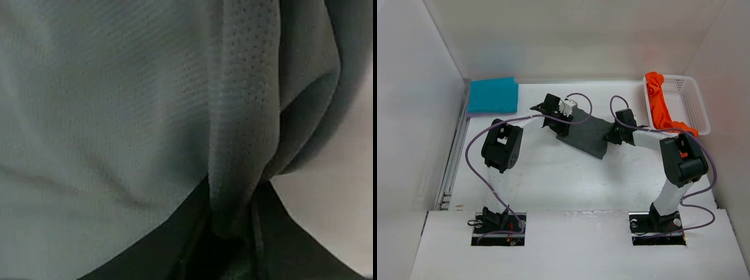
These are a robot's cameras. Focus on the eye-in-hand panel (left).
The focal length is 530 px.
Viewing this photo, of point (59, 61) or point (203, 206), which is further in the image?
point (59, 61)

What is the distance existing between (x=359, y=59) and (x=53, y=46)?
87mm

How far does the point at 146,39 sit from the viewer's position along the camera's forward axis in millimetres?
136

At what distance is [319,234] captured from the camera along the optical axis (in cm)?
14.5

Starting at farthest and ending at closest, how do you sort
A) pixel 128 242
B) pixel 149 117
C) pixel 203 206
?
pixel 128 242, pixel 149 117, pixel 203 206

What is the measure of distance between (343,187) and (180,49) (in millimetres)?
54

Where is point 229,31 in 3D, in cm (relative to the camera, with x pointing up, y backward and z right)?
(2.2, -10.7, 0.9)

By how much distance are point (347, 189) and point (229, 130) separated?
0.131 ft

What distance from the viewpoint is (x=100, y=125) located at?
6.29 inches

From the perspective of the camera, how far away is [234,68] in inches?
4.31

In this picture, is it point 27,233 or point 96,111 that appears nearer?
point 96,111

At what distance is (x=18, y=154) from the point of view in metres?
0.190

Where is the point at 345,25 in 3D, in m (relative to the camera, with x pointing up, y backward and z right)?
(0.025, -0.114, 0.035)

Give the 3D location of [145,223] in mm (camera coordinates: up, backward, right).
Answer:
(-26, -168, -12)

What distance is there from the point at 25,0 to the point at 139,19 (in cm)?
4.0

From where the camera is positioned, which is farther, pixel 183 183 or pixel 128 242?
pixel 128 242

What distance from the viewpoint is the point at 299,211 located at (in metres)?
0.145

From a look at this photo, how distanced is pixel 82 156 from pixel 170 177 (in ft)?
0.115

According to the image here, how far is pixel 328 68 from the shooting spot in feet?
0.382

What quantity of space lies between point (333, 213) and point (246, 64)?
54 mm

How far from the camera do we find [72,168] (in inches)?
6.89

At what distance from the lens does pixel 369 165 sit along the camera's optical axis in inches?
5.04

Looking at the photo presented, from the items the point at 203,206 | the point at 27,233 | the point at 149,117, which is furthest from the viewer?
the point at 27,233
